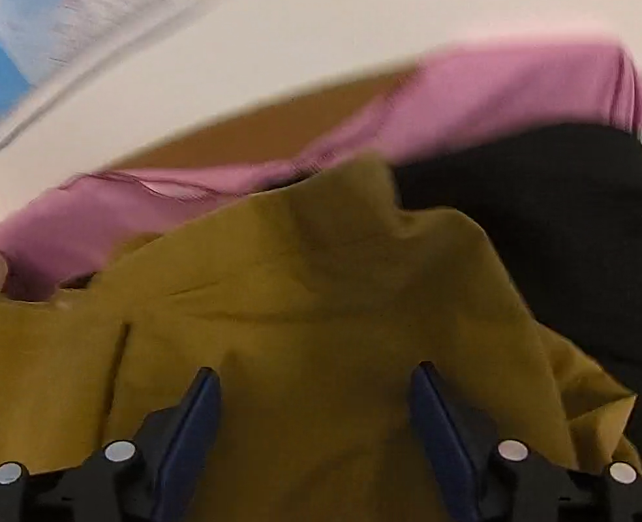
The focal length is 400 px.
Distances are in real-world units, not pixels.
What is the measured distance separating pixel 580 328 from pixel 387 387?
97 mm

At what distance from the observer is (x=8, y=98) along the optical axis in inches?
9.92

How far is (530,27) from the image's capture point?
0.212 m

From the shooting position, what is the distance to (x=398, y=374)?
124mm

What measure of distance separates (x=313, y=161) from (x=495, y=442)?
0.233 metres

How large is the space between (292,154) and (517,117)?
0.529 feet

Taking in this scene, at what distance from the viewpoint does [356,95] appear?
26.2 centimetres

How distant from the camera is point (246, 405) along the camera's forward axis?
128 mm

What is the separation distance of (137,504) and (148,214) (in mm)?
291

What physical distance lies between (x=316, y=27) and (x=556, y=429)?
0.250 meters

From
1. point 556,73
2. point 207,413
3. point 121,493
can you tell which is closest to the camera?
point 121,493

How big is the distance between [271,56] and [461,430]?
25.0cm

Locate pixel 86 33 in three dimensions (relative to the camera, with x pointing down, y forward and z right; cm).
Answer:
(-16.5, 22.0, -16.7)

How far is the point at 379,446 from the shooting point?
0.112 m

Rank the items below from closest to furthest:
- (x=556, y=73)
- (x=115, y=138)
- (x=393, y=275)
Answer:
(x=393, y=275) → (x=556, y=73) → (x=115, y=138)

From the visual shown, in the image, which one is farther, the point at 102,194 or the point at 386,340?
the point at 102,194

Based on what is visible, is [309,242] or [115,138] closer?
[309,242]

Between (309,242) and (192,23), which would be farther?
(192,23)

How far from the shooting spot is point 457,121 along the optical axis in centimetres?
22.7

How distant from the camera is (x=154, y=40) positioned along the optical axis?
0.759 feet

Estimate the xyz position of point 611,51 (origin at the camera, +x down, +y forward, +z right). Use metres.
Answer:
(-0.142, 0.191, 0.196)

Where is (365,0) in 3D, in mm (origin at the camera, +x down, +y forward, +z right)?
(-163, 213, 28)

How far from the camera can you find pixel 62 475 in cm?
6.5
